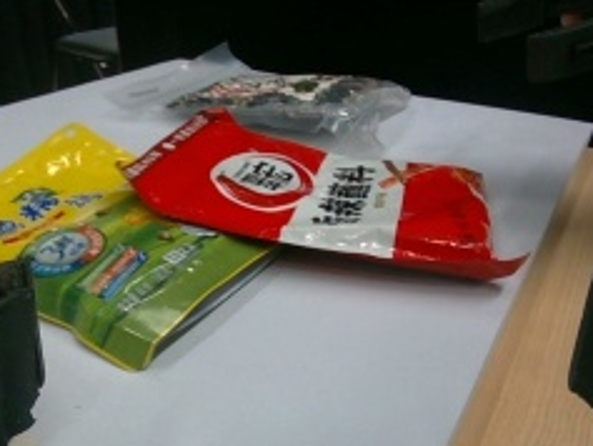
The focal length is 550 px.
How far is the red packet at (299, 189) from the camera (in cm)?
31.9
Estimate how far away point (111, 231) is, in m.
0.278
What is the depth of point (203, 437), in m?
0.197
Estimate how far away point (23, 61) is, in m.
2.221
